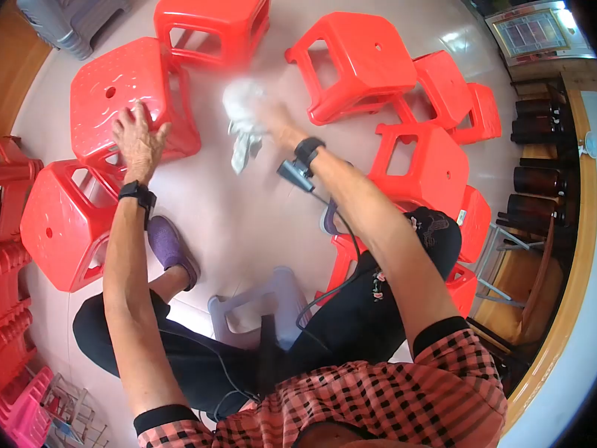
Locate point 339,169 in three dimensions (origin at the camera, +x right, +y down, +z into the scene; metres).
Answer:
(0.060, -0.079, 0.327)

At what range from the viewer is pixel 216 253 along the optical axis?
0.708m

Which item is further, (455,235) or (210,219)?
(210,219)

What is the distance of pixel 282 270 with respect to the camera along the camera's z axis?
29.22 inches

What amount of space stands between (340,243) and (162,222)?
58.5 centimetres

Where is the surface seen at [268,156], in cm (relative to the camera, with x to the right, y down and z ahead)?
(-9.4, -21.1, 69.4)

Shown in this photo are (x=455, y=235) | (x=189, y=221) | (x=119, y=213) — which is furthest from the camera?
(x=189, y=221)

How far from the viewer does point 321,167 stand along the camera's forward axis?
34.2 centimetres

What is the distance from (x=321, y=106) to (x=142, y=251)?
2.114 ft

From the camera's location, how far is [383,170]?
0.711 metres

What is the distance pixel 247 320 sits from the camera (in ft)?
2.412

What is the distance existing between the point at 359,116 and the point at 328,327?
2.366 ft

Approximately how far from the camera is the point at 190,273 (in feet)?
2.049

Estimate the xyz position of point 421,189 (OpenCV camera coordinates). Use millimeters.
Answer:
(349, -94, 572)

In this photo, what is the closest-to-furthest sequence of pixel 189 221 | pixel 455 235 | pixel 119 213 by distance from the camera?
pixel 119 213 → pixel 455 235 → pixel 189 221

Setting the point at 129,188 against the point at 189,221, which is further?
the point at 189,221

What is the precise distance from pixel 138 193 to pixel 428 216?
47.6 centimetres

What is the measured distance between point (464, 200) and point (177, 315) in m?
1.338

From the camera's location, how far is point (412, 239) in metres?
0.256

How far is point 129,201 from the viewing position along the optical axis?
26.8 cm

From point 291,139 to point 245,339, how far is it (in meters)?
0.470

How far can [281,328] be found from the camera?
0.512m

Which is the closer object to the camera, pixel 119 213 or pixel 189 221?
pixel 119 213
